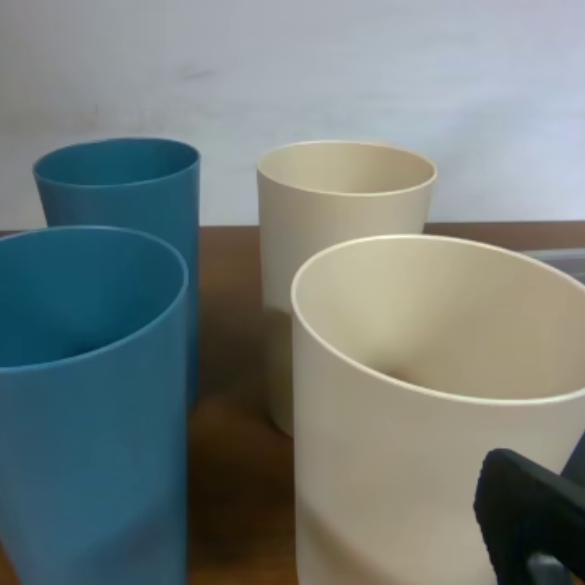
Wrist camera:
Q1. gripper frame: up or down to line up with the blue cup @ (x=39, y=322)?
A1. down

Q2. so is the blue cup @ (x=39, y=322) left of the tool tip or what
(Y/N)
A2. Y

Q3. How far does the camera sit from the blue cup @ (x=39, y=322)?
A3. 0.209 m

